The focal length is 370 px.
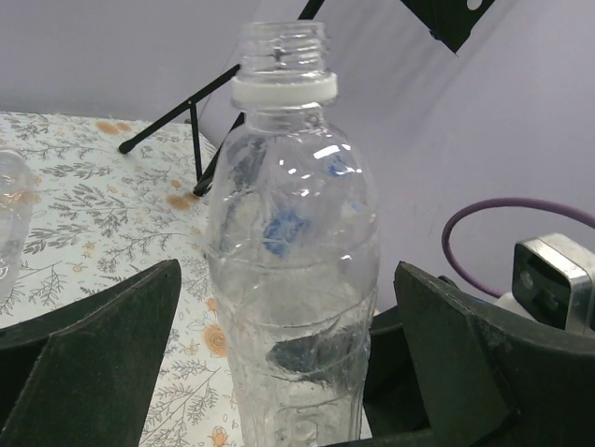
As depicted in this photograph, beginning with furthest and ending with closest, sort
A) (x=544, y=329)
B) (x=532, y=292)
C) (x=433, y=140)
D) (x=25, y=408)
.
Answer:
(x=433, y=140) → (x=532, y=292) → (x=544, y=329) → (x=25, y=408)

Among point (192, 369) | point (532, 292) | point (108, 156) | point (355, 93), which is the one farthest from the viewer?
point (355, 93)

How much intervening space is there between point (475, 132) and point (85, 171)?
2.149ft

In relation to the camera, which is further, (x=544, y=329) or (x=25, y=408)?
(x=544, y=329)

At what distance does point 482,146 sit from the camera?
66.0 centimetres

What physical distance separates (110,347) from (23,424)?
2.8 cm

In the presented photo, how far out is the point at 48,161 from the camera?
0.513 meters

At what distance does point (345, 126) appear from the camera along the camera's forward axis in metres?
0.769

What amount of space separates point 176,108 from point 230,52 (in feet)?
1.116

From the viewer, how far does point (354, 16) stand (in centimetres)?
72.0

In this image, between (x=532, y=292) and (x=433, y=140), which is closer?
(x=532, y=292)

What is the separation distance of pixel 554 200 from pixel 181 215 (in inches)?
24.79

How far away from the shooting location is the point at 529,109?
1.998 ft

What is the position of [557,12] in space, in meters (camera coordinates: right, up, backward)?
(0.392, 0.318, -0.558)

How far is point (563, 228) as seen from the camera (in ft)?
2.054

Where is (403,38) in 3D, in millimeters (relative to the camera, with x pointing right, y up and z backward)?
(199, 345, -688)

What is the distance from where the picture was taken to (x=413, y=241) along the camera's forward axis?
752 millimetres

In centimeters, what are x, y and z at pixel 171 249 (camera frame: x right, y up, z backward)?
(-18.4, -3.8, -53.3)

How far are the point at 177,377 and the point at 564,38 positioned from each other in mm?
718

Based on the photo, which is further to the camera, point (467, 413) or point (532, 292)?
point (532, 292)

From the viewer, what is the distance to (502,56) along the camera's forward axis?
2.011 feet

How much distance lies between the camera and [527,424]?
0.069 metres

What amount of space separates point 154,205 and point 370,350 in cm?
46.3
